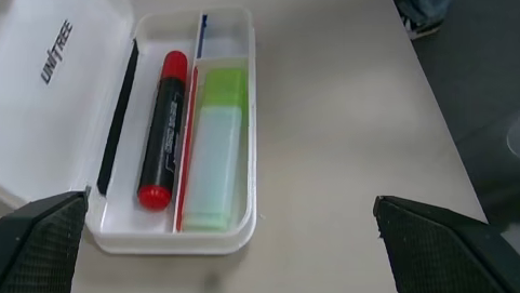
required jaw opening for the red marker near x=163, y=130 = 1.6 cm
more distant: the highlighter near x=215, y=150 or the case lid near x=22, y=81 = the highlighter
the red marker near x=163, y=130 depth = 23.2 cm
